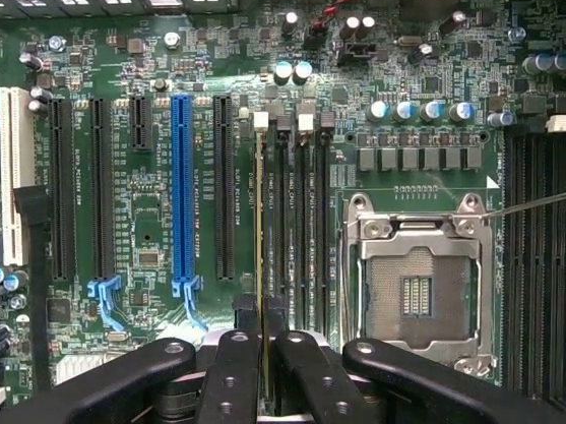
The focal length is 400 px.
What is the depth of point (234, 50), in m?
0.200
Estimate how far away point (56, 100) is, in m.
0.193
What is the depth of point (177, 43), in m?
0.199
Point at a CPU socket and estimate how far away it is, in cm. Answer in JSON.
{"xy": [420, 268], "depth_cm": 19.7}
